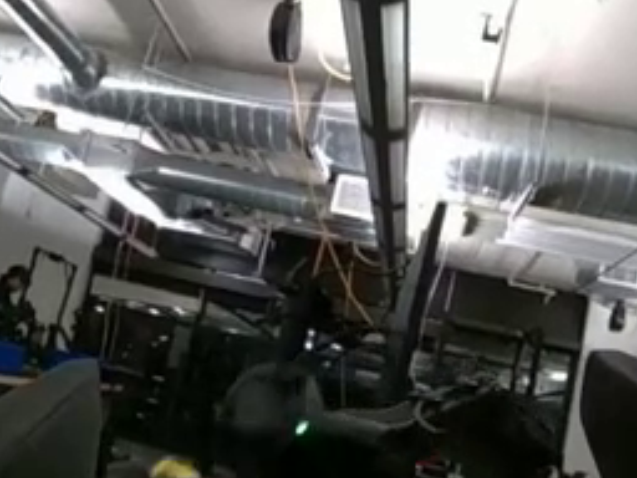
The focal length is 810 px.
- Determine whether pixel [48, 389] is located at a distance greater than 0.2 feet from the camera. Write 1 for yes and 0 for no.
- 1
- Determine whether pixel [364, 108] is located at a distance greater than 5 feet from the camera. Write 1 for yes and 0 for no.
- 1
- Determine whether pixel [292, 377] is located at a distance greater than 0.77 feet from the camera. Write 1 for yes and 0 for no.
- 1
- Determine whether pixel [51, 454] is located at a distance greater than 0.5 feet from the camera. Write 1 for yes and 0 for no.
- 0
